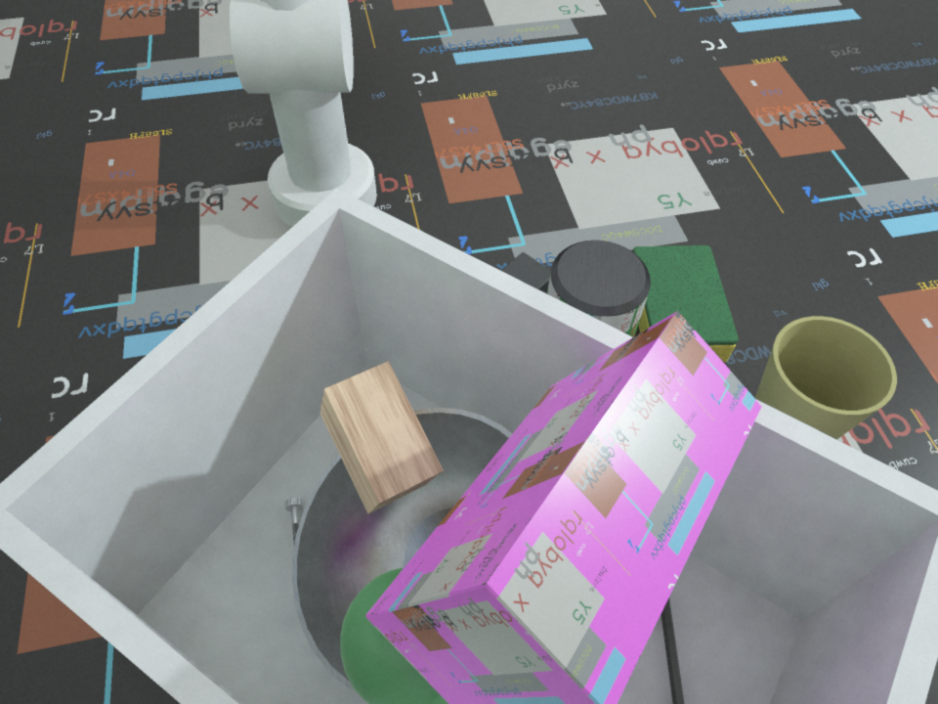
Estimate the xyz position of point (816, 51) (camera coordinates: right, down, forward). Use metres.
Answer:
(0.402, -0.347, 0.845)

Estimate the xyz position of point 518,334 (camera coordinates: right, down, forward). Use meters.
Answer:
(0.029, -0.010, 0.428)

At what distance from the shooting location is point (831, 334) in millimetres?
509

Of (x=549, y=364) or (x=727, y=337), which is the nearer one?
(x=549, y=364)

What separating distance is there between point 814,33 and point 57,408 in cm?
89.1

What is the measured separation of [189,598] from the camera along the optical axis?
47.2cm

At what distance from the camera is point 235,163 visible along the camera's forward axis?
719 mm

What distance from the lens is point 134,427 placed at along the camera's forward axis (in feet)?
1.24

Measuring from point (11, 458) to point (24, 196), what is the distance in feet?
0.94

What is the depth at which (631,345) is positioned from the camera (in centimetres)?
33.8

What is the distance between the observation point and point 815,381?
0.54m

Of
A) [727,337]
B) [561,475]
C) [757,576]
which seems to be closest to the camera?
[561,475]

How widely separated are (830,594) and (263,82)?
0.52m

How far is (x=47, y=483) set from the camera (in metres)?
0.34

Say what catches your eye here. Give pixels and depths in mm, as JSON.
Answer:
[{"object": "box", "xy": [574, 529], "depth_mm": 251}, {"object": "sponge", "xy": [688, 293], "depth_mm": 590}]

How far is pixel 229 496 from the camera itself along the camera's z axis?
0.49m

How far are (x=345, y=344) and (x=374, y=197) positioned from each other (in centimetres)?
20.1
